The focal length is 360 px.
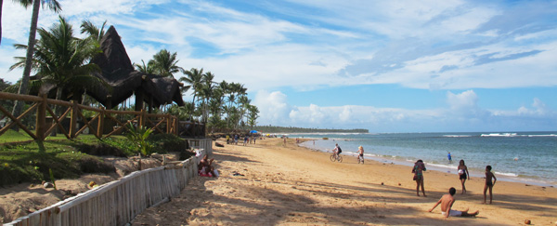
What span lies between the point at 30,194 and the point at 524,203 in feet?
42.3

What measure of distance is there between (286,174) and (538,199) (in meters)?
8.84

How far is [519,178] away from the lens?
19.2m

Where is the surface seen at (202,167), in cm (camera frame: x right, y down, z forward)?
(-240, 174, 1145)

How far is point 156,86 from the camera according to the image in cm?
1797

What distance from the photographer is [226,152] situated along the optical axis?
24.7 m

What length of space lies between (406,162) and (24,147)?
26.2 meters

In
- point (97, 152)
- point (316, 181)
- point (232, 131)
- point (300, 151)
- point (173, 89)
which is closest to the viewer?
point (97, 152)

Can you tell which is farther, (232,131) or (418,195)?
(232,131)

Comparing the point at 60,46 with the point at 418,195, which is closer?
the point at 418,195

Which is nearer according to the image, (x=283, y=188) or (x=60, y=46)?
(x=283, y=188)

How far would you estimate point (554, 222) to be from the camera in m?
8.61

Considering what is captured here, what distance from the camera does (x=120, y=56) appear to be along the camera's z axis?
18562mm

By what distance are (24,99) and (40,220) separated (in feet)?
11.9

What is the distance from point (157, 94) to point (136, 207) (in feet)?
43.4

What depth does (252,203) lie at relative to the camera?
8250 millimetres

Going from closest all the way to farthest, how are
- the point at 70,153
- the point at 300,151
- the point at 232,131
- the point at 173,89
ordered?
the point at 70,153 → the point at 173,89 → the point at 300,151 → the point at 232,131

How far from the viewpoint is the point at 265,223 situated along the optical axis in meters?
6.68

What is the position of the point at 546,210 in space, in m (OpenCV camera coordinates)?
(7.56, 2.75, 10.18)

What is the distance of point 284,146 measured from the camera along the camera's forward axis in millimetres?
48219

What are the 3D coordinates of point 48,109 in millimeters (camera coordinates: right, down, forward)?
(-4467, -72, 7012)

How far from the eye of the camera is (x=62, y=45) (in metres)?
15.8

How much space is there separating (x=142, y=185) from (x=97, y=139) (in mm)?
4250
